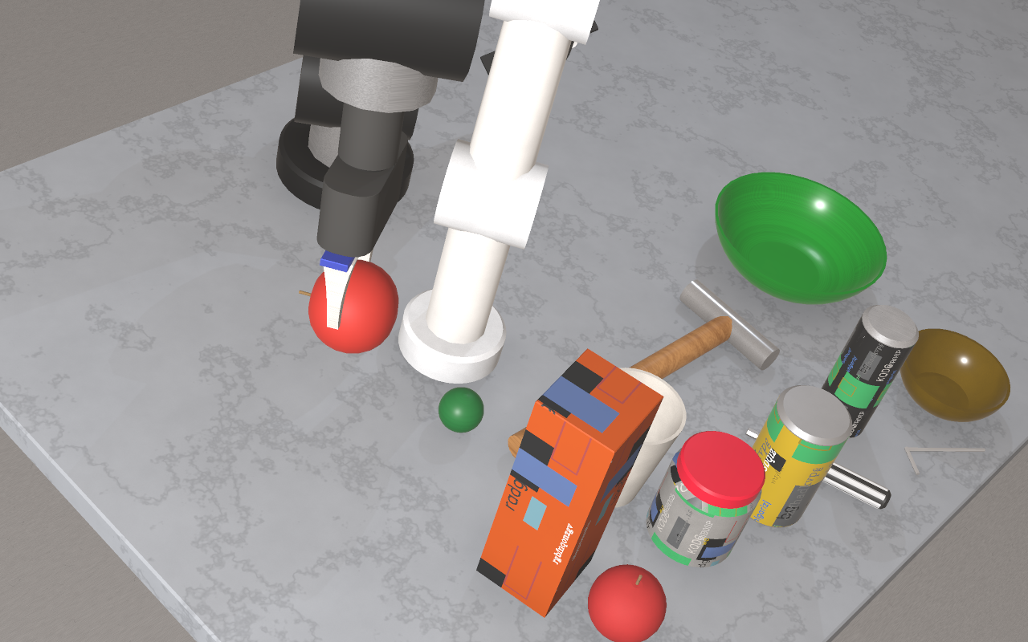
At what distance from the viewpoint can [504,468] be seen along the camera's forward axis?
124.3cm

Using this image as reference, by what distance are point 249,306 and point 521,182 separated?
0.302m

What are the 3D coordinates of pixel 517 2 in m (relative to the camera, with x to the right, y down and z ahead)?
(0.003, -0.242, 1.093)

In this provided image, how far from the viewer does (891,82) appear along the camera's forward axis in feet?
6.010

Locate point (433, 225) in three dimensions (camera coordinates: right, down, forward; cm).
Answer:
(-8.1, -9.6, 144.5)

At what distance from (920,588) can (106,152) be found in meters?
1.596

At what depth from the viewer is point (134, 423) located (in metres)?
1.189

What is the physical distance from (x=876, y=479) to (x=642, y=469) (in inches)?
10.63

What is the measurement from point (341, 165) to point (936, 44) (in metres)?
1.177

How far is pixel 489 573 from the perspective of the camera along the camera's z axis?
1153mm

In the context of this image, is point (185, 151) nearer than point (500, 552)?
No

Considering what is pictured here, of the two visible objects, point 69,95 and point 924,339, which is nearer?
point 924,339

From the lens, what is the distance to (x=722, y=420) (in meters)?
1.342

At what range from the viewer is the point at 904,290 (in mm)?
1540

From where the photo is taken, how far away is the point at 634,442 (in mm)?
1051

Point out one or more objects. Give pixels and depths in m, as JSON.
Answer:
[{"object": "screwdriver", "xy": [851, 483], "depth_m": 1.298}, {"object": "ball", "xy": [461, 409], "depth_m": 1.232}]

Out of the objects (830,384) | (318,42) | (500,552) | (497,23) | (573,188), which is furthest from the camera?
(497,23)

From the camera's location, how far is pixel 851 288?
4.860 feet
